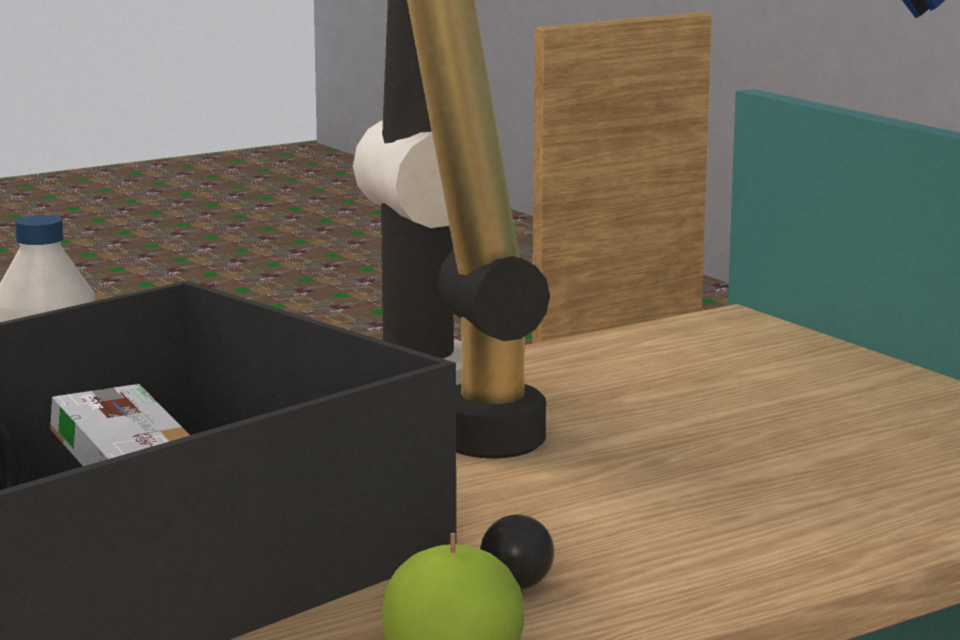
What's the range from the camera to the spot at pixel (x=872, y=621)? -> About 1.17 m.
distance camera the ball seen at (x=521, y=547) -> 1.13 m from the camera.
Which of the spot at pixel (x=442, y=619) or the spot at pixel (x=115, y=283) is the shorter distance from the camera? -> the spot at pixel (x=442, y=619)
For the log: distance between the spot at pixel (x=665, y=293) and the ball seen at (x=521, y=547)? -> 2.85 m
